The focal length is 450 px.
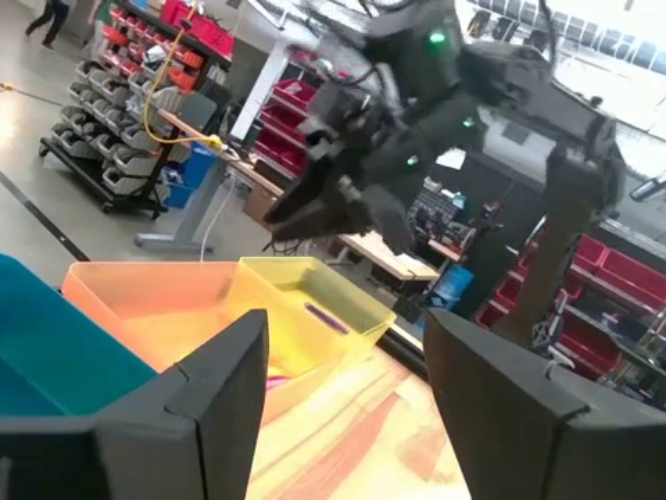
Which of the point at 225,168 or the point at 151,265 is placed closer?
the point at 151,265

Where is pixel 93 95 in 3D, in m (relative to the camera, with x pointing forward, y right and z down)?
(2.987, -1.643, -1.062)

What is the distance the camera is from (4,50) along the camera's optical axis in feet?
15.213

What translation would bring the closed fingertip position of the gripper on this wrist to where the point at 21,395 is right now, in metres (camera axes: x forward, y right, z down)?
(0.196, -0.227, 0.084)

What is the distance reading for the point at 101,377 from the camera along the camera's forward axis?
12.00 inches

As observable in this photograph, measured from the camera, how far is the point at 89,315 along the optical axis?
33.1cm

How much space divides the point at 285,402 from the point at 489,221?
4.467 metres

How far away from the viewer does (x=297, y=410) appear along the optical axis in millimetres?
468

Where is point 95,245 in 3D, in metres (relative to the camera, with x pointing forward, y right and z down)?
(2.445, -1.337, -0.027)

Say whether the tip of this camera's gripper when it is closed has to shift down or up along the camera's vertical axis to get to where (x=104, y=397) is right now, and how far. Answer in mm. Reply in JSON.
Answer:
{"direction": "down", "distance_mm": 84}

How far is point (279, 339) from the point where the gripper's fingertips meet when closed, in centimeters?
45.3

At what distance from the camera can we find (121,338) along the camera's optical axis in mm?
327

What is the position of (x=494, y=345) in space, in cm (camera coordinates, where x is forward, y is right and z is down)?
(8.5, 3.0, 1.8)

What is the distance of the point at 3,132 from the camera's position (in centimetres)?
314.0

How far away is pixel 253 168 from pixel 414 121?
2.114 meters

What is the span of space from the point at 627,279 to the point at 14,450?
14.806 feet

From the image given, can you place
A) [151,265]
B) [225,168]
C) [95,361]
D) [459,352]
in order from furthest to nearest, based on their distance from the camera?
[225,168] > [151,265] > [95,361] > [459,352]

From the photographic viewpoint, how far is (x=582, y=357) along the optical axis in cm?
373.9

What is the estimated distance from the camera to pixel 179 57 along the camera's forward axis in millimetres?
2749

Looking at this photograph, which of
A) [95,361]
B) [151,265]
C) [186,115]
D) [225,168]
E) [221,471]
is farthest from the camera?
[225,168]

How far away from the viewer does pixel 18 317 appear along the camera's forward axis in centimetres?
32.0

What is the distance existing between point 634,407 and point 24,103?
16.822 feet

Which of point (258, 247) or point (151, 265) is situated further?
point (258, 247)

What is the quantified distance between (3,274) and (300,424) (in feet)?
0.963

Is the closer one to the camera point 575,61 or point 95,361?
point 95,361

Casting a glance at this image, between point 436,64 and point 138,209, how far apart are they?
319.3 cm

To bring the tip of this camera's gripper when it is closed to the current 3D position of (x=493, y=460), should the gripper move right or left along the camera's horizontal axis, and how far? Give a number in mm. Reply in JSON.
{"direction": "right", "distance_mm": 23}
